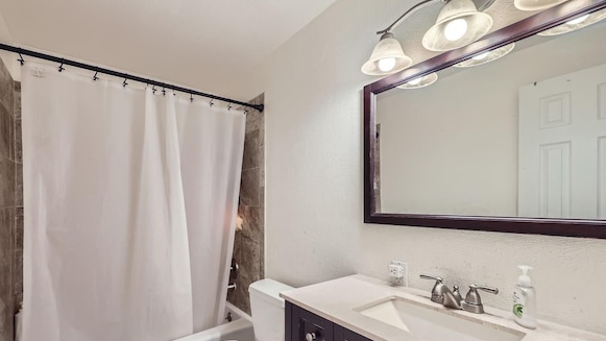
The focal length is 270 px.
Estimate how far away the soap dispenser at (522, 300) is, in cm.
80.7
